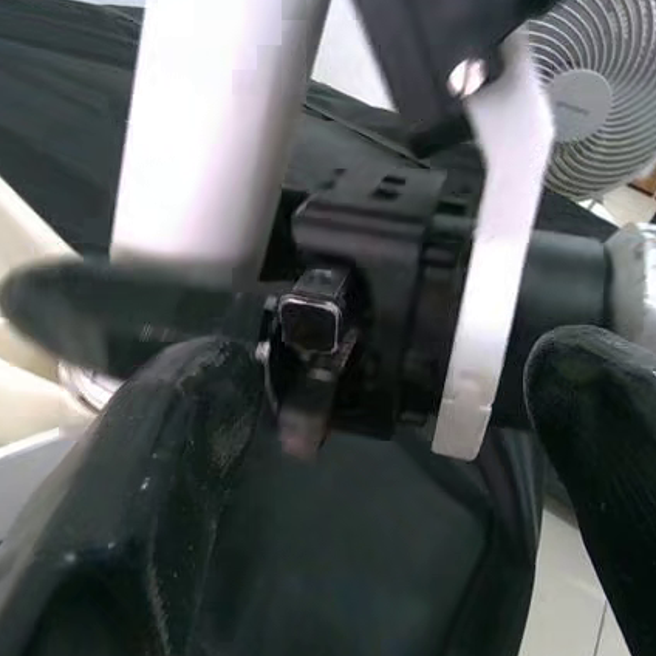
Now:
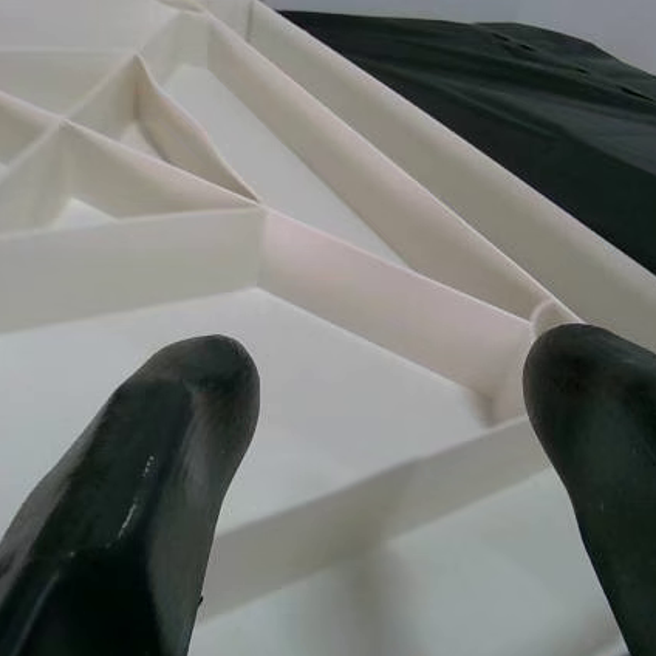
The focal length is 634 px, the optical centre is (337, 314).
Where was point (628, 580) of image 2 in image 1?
on the gripper
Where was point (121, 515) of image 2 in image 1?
on the gripper
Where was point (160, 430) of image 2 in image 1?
on the gripper
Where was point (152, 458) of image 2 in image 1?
on the gripper
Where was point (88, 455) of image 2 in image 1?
on the gripper
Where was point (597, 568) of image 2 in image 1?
on the gripper
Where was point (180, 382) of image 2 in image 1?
on the gripper
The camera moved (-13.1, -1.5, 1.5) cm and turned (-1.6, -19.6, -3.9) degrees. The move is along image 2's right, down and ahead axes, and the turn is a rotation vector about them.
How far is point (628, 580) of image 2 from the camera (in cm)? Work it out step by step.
Same point in image 1: it moves with the camera, so can't triangulate
Depth ≈ 7.2 cm
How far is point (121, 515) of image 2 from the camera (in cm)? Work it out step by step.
Same point in image 1: it moves with the camera, so can't triangulate
Depth ≈ 5.8 cm
